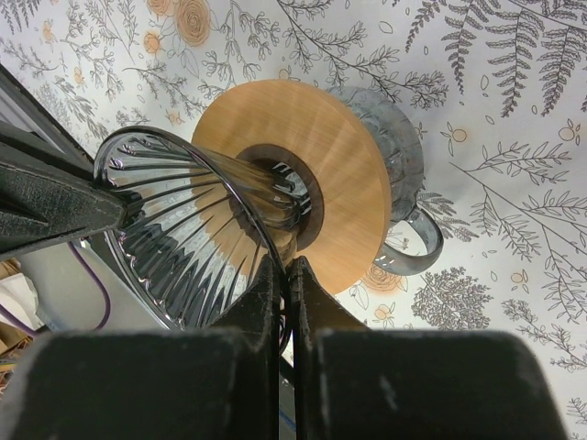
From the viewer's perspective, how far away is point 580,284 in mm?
229

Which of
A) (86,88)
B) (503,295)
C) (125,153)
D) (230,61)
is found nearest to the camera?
(125,153)

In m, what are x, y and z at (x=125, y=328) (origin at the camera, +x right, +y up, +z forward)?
(-0.277, -0.179, 0.594)

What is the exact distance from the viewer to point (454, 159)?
0.780 ft

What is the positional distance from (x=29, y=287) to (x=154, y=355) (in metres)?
0.88

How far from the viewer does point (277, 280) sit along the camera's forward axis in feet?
0.37

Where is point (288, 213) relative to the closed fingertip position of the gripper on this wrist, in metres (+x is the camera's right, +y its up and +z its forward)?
(0.000, 0.021, 0.017)

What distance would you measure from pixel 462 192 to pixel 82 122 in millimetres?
426

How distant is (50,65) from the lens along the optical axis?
416 mm

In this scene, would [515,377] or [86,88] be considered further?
[86,88]

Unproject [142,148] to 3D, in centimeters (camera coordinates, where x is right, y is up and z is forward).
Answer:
(-6.2, 3.0, 14.7)

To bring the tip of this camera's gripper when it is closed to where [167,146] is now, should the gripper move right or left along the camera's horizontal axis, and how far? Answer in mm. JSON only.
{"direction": "left", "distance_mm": 47}

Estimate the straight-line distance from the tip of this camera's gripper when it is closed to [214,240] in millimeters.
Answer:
57

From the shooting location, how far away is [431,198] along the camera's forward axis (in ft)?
0.84

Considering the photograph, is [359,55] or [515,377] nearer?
[515,377]

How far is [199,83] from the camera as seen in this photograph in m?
0.32

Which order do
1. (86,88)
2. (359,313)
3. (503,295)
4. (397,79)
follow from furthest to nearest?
(86,88)
(359,313)
(503,295)
(397,79)

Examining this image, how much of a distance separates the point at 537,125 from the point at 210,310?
0.693 ft

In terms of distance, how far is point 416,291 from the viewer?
0.29 metres

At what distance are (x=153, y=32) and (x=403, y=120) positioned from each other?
0.781ft

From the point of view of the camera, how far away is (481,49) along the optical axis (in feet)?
0.68

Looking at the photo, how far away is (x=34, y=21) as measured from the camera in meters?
0.40

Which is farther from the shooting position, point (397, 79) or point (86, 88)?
point (86, 88)

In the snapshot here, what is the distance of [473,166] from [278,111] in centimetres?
14.3

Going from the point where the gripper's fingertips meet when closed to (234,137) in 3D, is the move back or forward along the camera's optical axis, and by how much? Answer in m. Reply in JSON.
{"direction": "forward", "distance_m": 0.034}

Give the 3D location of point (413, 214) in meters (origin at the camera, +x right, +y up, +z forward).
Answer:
(0.087, 0.005, 0.258)

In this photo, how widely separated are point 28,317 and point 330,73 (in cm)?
83.9
